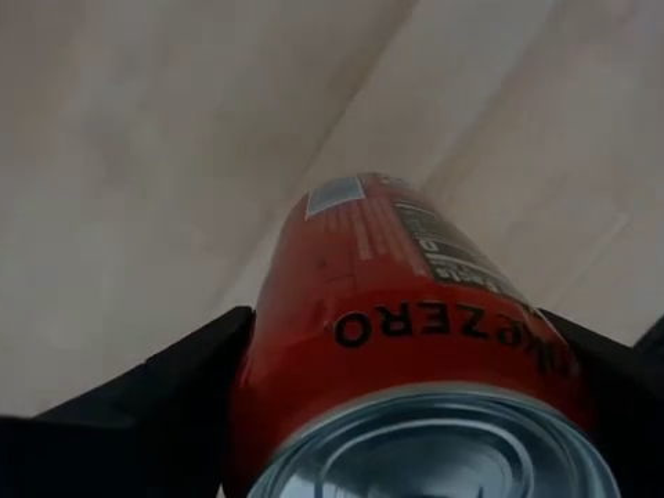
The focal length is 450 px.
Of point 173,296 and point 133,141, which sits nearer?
point 133,141

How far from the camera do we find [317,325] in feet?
0.24

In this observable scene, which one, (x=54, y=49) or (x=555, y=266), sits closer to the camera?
(x=54, y=49)

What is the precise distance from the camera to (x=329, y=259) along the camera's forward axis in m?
0.09

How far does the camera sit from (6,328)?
212mm

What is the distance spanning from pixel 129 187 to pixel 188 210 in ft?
0.08

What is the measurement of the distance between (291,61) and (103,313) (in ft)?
0.47

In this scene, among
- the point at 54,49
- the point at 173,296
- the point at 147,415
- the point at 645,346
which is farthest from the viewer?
the point at 645,346

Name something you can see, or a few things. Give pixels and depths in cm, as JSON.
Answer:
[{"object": "red can marked ZERO", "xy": [386, 277], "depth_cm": 7.7}]

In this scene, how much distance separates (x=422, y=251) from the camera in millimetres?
87

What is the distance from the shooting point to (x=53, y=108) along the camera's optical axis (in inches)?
7.04

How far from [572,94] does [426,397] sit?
17.4 centimetres

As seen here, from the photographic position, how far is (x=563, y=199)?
0.663 feet

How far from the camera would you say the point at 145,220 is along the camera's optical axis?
19.7 centimetres

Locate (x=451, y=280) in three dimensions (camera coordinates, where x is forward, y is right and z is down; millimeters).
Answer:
(76, 20, 5)

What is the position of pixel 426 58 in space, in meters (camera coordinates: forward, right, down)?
(0.179, 0.038, -0.077)

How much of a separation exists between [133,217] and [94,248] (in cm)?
2.3

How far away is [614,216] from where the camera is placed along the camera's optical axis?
0.21 meters
